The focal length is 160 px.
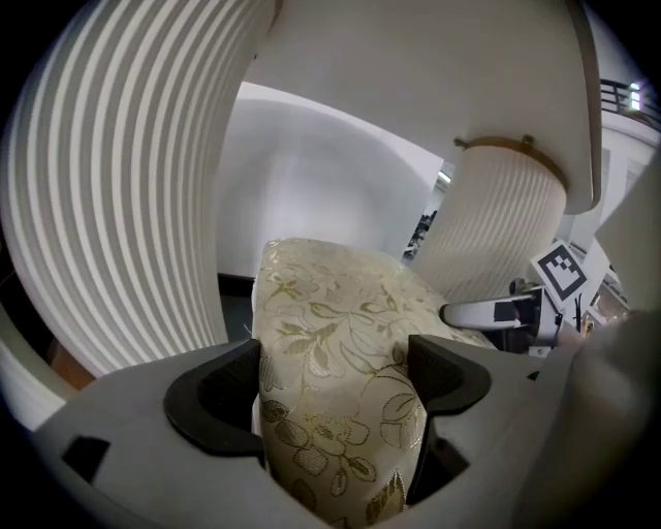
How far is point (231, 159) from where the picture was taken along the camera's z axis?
333 millimetres

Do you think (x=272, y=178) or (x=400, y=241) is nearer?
(x=272, y=178)

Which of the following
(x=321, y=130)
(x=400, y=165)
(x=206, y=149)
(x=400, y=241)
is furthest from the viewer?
(x=400, y=241)

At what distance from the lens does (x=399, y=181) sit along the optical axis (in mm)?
499

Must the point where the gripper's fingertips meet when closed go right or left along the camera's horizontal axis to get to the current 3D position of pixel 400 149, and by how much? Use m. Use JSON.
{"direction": "right", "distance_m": 0.215}

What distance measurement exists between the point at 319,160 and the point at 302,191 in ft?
0.35

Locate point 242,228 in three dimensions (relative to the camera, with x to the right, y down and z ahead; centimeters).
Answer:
(-29.3, -11.2, 45.3)

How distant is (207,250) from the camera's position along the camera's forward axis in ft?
0.71

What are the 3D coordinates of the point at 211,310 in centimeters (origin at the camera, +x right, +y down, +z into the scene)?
(-24.2, 9.2, 25.6)

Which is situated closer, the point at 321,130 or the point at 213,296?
the point at 213,296

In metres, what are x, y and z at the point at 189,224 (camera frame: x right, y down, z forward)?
(-0.200, -0.055, 0.169)

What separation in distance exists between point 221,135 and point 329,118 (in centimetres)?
32.0

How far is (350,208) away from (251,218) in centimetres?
32.7

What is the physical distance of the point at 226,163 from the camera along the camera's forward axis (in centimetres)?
33.4

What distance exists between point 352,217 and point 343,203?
0.07 meters

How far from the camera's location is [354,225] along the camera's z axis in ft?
1.85

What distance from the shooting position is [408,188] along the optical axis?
523mm

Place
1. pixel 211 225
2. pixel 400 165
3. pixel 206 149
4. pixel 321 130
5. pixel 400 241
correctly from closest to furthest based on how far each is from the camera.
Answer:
1. pixel 206 149
2. pixel 211 225
3. pixel 321 130
4. pixel 400 165
5. pixel 400 241

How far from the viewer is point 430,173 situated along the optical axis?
0.50 meters

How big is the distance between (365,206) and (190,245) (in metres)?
0.50

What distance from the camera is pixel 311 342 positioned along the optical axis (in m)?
0.08

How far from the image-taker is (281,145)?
0.35 metres

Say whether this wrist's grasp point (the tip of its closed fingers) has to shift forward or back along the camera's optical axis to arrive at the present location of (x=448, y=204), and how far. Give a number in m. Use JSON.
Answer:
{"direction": "forward", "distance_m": 0.174}

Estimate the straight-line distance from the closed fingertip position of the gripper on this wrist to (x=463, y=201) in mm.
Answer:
356

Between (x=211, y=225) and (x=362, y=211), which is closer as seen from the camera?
(x=211, y=225)

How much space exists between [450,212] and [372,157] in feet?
0.98

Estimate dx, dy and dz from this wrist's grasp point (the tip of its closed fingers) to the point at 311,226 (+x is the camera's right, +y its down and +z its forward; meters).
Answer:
(-0.083, -0.180, 0.410)
